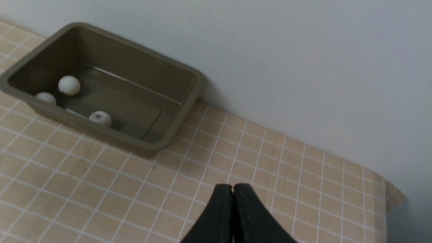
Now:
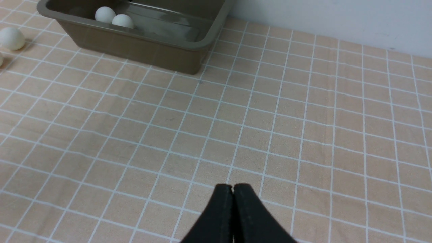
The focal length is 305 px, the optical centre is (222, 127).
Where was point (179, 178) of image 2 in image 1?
out of view
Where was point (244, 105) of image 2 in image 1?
[190, 197]
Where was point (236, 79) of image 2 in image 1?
[188, 167]
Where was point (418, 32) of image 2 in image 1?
[351, 144]
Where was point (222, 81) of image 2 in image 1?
[174, 168]
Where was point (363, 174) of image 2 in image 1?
out of view
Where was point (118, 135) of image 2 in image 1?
[62, 221]
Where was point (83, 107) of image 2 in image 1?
[31, 185]
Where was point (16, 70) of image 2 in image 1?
out of view
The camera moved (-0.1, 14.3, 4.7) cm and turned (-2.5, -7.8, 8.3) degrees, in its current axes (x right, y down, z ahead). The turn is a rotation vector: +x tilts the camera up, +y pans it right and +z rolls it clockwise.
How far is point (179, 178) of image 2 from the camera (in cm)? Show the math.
Match in image 1: out of view, so can't triangulate
Depth ≈ 43.4 cm
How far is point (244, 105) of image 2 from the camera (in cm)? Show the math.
Match in image 1: (190, 197)
Lens distortion: small
Corrected for the turn = (190, 197) rotated by (2.5, 7.8, -8.3) degrees = (241, 184)
Parallax in y = 184 − 105 = 79 px
Pixels from centre = 184 − 127 = 57 px
Depth = (focal length × move down − pixels from centre × move ahead) ÷ parallax = (305 × 14.3 − 57 × 4.7) ÷ 79 = (4361.5 − 267.9) ÷ 79 = 4093.6 ÷ 79 = 51.8 cm
